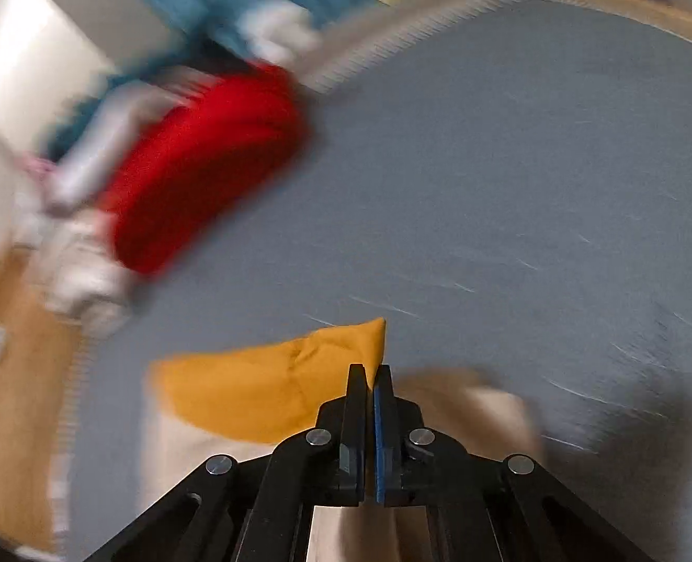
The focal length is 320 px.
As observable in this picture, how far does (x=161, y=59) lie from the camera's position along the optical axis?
50.3 cm

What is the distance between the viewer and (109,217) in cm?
56.3

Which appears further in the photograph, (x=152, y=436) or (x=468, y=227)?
(x=152, y=436)

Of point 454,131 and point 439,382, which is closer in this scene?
point 439,382

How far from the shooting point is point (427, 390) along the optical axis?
7.29 inches

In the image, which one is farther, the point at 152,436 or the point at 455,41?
the point at 455,41

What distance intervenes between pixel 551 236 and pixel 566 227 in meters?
0.015

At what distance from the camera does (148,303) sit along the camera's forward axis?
61.6 centimetres

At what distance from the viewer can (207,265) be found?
50.6 centimetres

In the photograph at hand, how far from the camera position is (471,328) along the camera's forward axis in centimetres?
19.8

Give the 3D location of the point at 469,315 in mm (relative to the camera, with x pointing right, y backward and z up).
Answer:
(83, -203, -23)

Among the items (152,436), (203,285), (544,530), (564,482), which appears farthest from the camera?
(203,285)

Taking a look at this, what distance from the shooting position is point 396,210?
30.4cm

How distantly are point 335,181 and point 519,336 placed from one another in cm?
30.5

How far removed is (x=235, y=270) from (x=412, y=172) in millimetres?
270

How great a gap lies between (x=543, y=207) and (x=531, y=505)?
22.5 centimetres

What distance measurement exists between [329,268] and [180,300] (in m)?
0.331

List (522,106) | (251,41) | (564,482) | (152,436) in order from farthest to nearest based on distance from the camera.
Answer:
(251,41) > (152,436) > (522,106) > (564,482)

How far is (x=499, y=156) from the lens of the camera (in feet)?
0.872

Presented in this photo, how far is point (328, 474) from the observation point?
71 millimetres

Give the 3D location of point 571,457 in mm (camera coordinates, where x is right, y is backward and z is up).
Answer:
(117, -119, -93)

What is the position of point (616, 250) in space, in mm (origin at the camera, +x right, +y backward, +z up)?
(180, -159, 22)

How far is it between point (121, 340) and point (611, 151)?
0.929 metres
